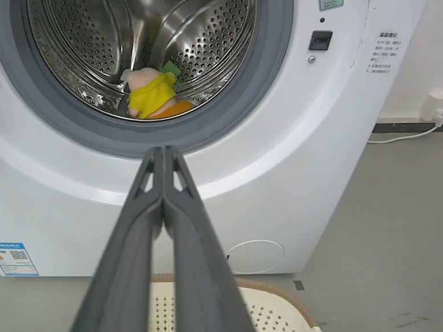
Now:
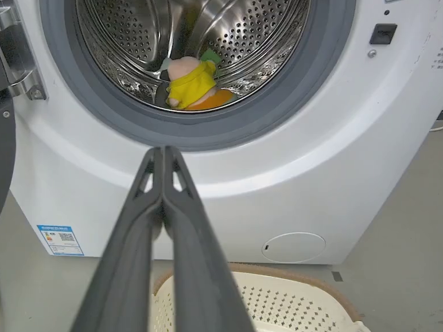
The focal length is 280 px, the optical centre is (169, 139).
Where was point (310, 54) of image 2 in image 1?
[255, 60]
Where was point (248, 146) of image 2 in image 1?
[202, 152]
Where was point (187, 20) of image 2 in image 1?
[148, 34]
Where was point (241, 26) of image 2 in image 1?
[201, 41]
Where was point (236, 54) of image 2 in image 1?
[198, 69]
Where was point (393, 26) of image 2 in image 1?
[329, 32]
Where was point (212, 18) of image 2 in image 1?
[173, 32]
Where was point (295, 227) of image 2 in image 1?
[254, 235]
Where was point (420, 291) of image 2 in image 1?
[378, 295]
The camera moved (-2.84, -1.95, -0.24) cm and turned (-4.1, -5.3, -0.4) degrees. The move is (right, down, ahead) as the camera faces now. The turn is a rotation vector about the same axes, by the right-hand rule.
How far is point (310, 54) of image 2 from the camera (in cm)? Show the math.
Same point in image 1: (255, 60)
Lens distortion: small
With the camera's turn undone = (255, 60) rotated by (4.1, 5.3, 0.4) degrees = (287, 35)
Parallax in x = 287 - 310 = -23 px
Pixels from centre = 287 - 169 = 118 px
Depth = (focal length · move right - pixels from centre · move ahead) / parallax = (280 · (-2.84) - 118 · (-0.24)) / (-23) = (-795.2 - (-28.32)) / (-23) = -766.88 / (-23) = 33.3 cm
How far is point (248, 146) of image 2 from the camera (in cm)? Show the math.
Same point in image 1: (202, 152)
Lens distortion: small
With the camera's turn undone = (202, 152) rotated by (4.1, 5.3, 0.4) degrees = (229, 132)
Parallax in x = 229 - 248 = -19 px
Pixels from centre = 229 - 169 = 60 px
Depth = (focal length · move right - pixels from centre · move ahead) / parallax = (280 · (-2.84) - 60 · (-0.24)) / (-19) = (-795.2 - (-14.4)) / (-19) = -780.8 / (-19) = 41.1 cm
